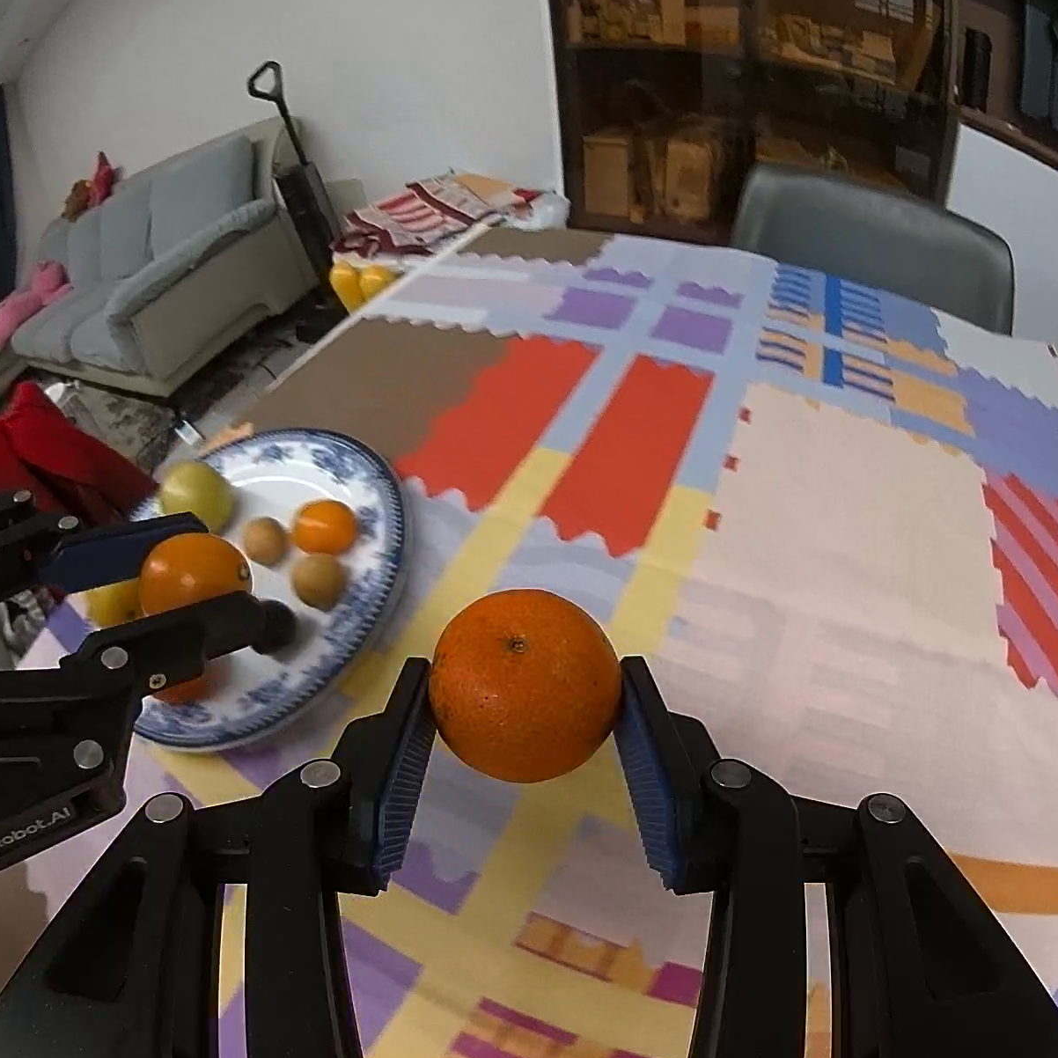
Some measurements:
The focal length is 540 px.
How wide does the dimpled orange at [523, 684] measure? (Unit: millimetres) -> approx. 38mm
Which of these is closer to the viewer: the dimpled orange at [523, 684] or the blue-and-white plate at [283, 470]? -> the dimpled orange
